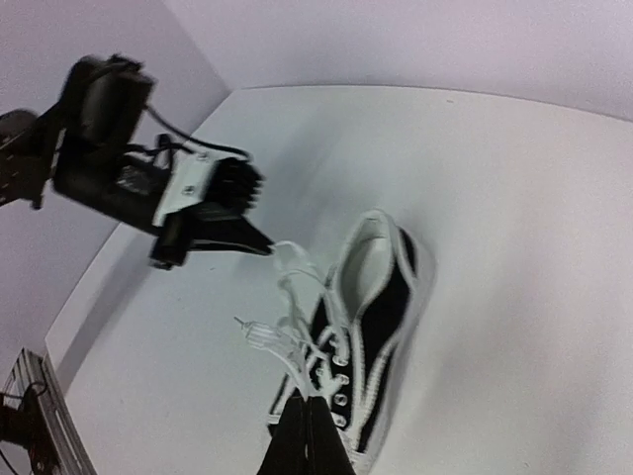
**Question:** how far away is pixel (x=557, y=379) from the camera in this shot
A rough figure will do.
**Answer:** 19 centimeters

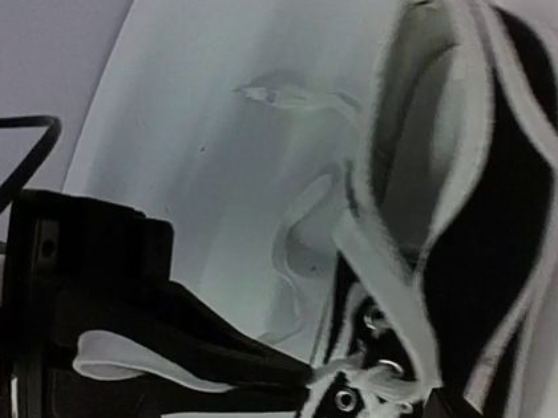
**Question:** how far away is pixel (x=330, y=57) from the camera in this shot
A rough figure will do.
**Answer:** 26 centimeters

